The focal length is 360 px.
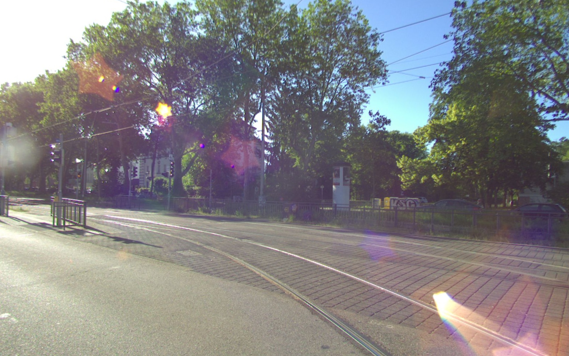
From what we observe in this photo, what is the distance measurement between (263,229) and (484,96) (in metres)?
20.9

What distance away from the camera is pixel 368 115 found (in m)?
27.2

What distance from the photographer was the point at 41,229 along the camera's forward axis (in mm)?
12433

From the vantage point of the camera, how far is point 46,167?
63.0 metres

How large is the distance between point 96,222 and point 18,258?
795 cm

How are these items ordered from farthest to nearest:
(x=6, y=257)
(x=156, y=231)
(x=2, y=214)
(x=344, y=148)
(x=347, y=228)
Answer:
(x=344, y=148)
(x=2, y=214)
(x=347, y=228)
(x=156, y=231)
(x=6, y=257)

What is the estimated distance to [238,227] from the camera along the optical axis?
1407 centimetres

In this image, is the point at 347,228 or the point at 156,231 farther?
the point at 347,228

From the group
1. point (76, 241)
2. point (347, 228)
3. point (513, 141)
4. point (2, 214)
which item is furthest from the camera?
point (513, 141)

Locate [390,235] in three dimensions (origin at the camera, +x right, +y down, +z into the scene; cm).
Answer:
(370, 194, 1271)

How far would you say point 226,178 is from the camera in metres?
57.8

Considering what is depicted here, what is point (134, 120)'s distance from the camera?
3936cm

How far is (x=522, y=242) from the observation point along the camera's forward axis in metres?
11.2

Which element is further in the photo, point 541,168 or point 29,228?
point 541,168

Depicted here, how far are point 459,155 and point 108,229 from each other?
3908cm

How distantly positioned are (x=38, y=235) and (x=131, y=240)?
3559 mm

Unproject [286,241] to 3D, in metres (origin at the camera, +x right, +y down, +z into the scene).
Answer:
(0.04, 1.77, 10.24)

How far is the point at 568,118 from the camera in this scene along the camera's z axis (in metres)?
21.9

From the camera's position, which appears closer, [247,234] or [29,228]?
[247,234]

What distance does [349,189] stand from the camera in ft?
95.4

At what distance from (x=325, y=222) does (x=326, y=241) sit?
18.2 ft

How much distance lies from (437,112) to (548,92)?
80.3 ft

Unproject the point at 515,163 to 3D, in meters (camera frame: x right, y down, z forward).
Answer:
(24.10, -1.43, 39.15)
